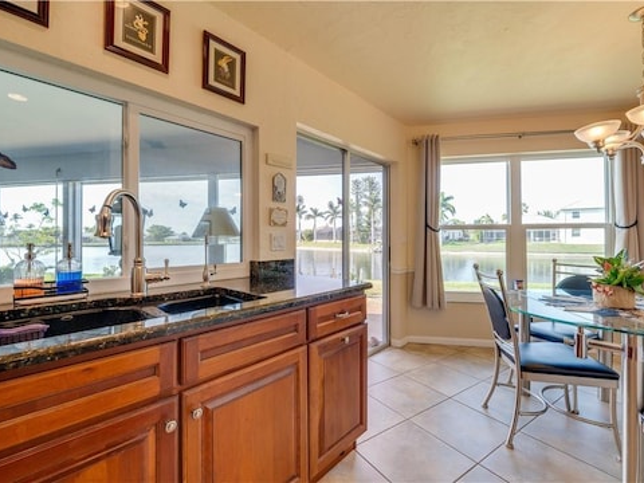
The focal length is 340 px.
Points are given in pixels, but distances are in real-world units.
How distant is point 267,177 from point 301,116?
0.58 m

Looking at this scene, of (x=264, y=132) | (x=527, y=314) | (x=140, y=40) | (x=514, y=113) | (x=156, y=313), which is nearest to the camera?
(x=156, y=313)

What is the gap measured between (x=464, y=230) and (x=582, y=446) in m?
2.26

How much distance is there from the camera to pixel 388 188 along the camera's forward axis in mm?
3679

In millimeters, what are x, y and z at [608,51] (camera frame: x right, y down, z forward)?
(1957, -1294, 2244)

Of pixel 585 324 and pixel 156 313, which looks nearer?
pixel 156 313

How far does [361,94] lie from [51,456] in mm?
2998

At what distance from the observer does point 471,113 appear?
3.40m

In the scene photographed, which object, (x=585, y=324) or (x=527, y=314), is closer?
(x=585, y=324)

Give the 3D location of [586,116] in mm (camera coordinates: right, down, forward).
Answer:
(2676, -1262, 3321)

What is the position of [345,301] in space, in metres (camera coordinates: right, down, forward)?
(0.12, 0.31, 1.71)

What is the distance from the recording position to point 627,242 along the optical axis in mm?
3097

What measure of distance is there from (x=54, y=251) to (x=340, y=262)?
217 centimetres

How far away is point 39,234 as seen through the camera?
142 cm

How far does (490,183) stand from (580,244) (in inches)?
43.2

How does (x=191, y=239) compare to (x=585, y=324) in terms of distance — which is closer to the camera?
(x=585, y=324)

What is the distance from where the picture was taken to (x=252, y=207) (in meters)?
2.16

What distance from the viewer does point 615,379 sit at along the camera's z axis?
1.74 metres

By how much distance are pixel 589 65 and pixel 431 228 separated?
71.4 inches

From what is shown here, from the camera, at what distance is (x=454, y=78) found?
2649 mm

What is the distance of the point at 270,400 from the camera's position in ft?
4.37

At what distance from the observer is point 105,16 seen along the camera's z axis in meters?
1.45

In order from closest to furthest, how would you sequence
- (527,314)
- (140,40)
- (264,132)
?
(140,40) → (527,314) → (264,132)
